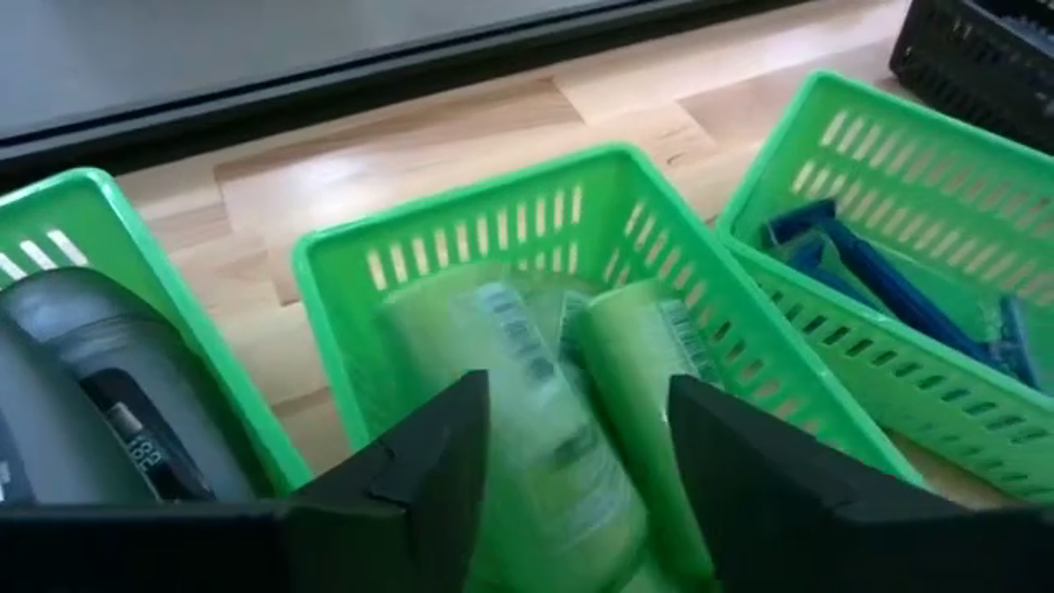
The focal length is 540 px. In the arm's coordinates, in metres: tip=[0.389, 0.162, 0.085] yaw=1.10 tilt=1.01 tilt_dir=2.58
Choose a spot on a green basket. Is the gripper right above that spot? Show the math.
Green basket: at (942, 190)
Spot straight below the gripper: (561, 436)
Offset right in the image ~ 0.156 m
Offset up in the image ~ 0.112 m
Image right, in the arm's axes = (cos(yaw), sin(yaw)) = (cos(1.10), sin(1.10)) = (0.454, 0.891)
Image up, in the arm's axes = (-sin(yaw), cos(yaw)) = (-0.891, 0.454)
Move = offset right * image right + offset up * image up = 0.156 * (0.454, 0.891) + 0.112 * (-0.891, 0.454) = (-0.029, 0.190) m
Goal = tip + move = (0.389, 0.162) + (-0.029, 0.190) = (0.360, 0.352) m
Distance to move = sqrt((-0.029)**2 + 0.190**2) = 0.192 m
Lined up (within 0.02 m)? 0.192 >= 0.02, so no
